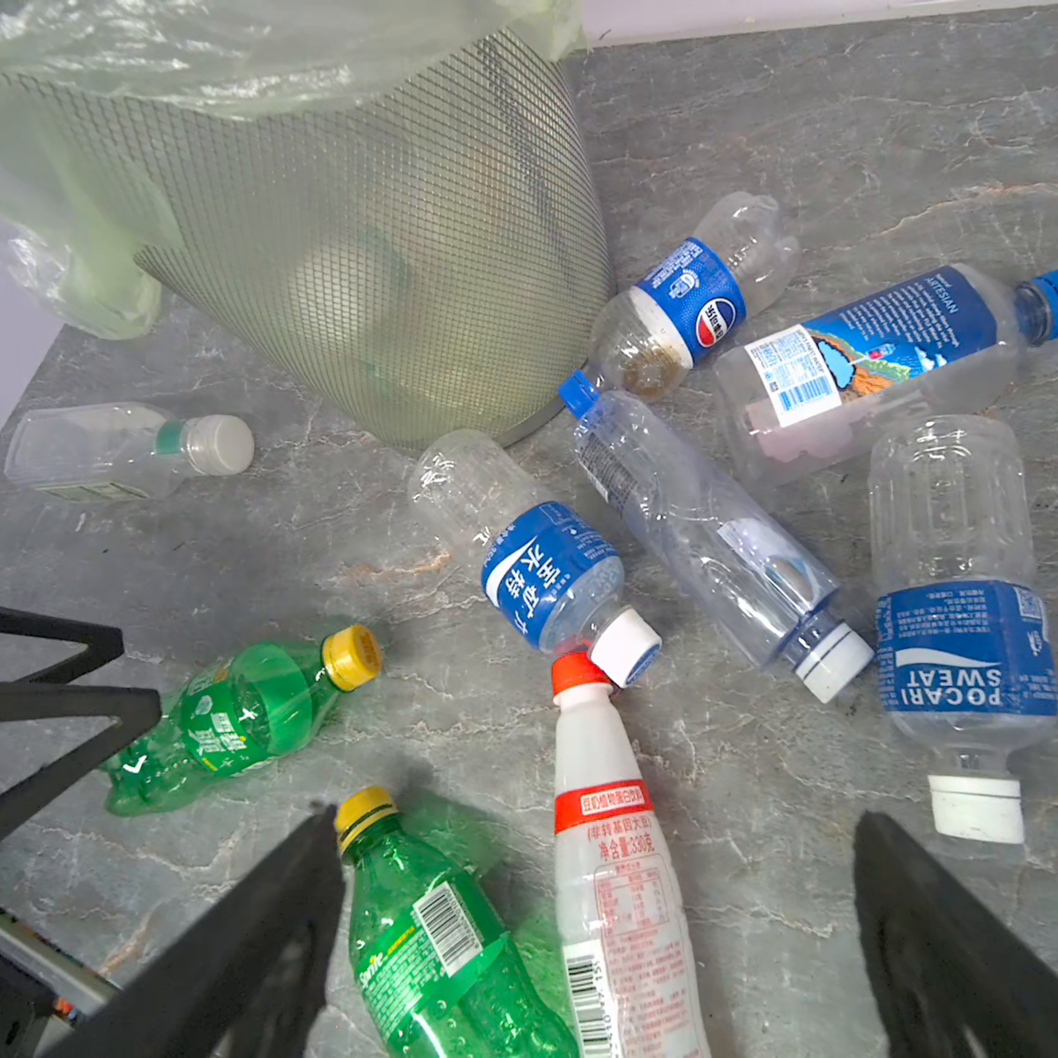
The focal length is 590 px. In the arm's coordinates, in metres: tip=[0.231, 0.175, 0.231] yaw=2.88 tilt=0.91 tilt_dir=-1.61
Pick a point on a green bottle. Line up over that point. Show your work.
Green bottle: at (436, 964)
Going straight down, the gripper lands at: (715, 807)
Offset right in the image ≈ -0.114 m
Offset up in the image ≈ -0.053 m
Image right, in the arm's axes = (cos(yaw), sin(yaw)) = (cos(2.88), sin(2.88)) = (-0.966, 0.259)
Image up, in the arm's axes = (-sin(yaw), cos(yaw)) = (-0.259, -0.966)
Move = offset right × image right + offset up × image up = -0.114 × (-0.966, 0.259) + (-0.053) × (-0.259, -0.966) = (0.124, 0.022) m
Target = tip + move = (0.231, 0.175) + (0.124, 0.022) = (0.355, 0.197) m
Distance to move = √(0.124² + 0.022²) = 0.126 m
Lined up to begin with (within 0.02 m)? 0.126 ≥ 0.02, so no
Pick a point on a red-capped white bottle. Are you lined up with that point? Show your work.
Red-capped white bottle: at (629, 967)
Going straight down, the gripper lands at: (715, 807)
Offset right in the image ≈ -0.032 m
Offset up in the image ≈ -0.051 m
Image right, in the arm's axes = (cos(yaw), sin(yaw)) = (cos(2.88), sin(2.88)) = (-0.966, 0.259)
Image up, in the arm's axes = (-sin(yaw), cos(yaw)) = (-0.259, -0.966)
Move = offset right × image right + offset up × image up = -0.032 × (-0.966, 0.259) + (-0.051) × (-0.259, -0.966) = (0.044, 0.041) m
Target = tip + move = (0.231, 0.175) + (0.044, 0.041) = (0.275, 0.216) m
Distance to move = √(0.044² + 0.041²) = 0.060 m
Lined up (within 0.02 m)? 0.060 ≥ 0.02, so no
